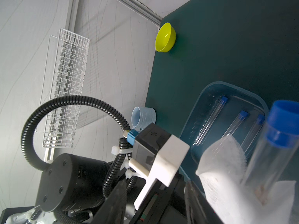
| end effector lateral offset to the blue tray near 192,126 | right by 11.7 centimetres |
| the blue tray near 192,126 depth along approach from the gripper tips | 27.5 centimetres |
